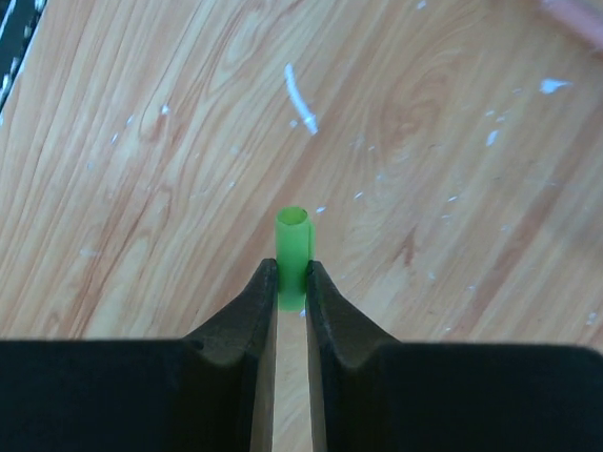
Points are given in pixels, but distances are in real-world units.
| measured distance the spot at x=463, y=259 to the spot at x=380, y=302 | 55 millimeters. |
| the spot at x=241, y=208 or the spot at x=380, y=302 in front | The spot at x=241, y=208. |
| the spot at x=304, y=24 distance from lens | 181 millimeters. |
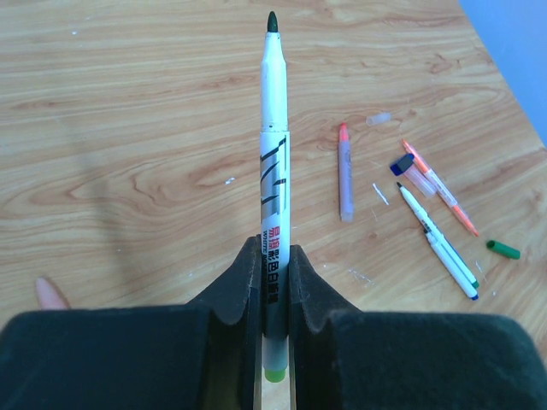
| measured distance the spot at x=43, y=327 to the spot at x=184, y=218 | 215 millimeters. |
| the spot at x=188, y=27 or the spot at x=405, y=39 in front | The spot at x=188, y=27. |
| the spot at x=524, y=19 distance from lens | 538 millimeters. |
